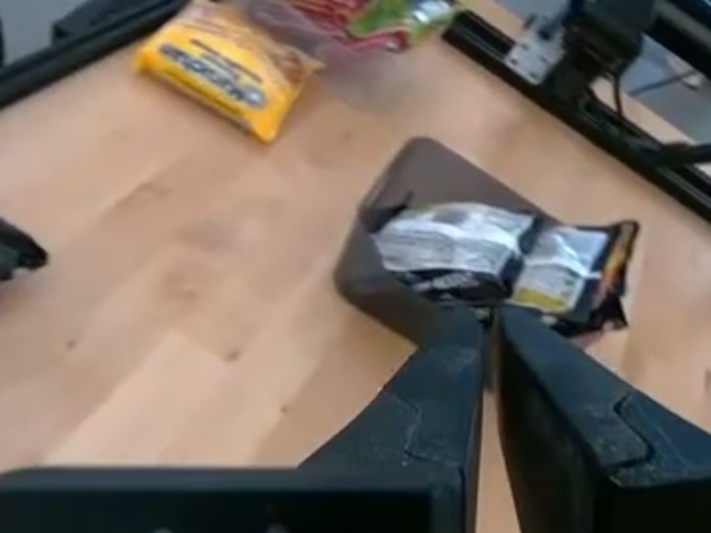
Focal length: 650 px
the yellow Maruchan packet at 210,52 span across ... 5.1 in
